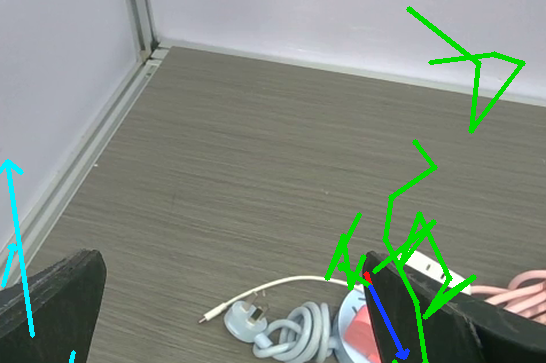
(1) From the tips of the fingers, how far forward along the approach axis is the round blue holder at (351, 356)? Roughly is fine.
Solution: Measured along the approach axis, the fingertips are short of the round blue holder at (351, 356) by 6 centimetres.
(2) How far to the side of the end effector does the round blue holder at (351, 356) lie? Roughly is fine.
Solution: The lateral shift required before the jaws line up with the round blue holder at (351, 356) is 9 centimetres to the right.
